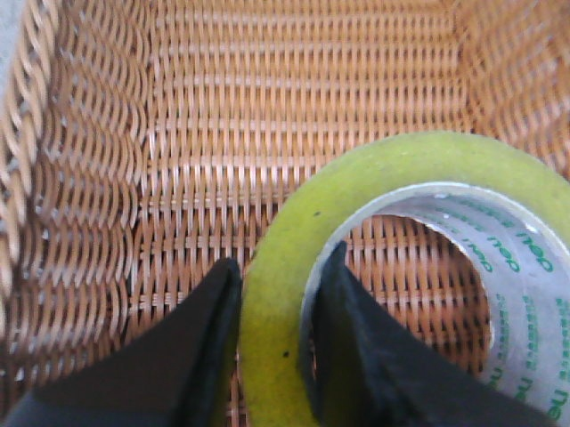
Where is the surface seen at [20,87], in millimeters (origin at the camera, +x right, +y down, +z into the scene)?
(-99, -40, 164)

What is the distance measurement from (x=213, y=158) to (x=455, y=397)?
172 millimetres

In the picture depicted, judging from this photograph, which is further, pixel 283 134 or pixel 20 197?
pixel 283 134

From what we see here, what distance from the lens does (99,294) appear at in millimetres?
179

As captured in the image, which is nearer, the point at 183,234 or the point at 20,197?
the point at 20,197

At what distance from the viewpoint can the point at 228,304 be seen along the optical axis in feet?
0.338

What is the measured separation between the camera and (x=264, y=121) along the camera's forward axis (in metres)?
0.228

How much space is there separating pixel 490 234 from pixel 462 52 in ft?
0.434

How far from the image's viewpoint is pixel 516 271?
15.3 centimetres

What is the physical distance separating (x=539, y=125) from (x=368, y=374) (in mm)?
171

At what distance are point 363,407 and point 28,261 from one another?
0.410 ft

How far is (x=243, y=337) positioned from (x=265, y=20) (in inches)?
7.55

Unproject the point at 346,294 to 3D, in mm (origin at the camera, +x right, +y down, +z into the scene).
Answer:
(14, 23, 99)

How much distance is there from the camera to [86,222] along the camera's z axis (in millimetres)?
179

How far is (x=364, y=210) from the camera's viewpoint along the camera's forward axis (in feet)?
0.399

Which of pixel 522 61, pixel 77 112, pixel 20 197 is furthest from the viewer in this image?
pixel 522 61

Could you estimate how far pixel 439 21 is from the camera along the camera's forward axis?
0.256m

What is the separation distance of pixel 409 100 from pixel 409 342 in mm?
179

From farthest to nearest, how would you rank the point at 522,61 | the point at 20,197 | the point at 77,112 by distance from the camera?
1. the point at 522,61
2. the point at 77,112
3. the point at 20,197

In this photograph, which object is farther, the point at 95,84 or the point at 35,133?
the point at 95,84

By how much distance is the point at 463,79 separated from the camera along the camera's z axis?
0.238 m

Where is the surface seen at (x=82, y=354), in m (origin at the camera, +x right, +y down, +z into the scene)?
(-0.077, 0.061, 0.167)

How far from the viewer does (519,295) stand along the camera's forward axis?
0.156m
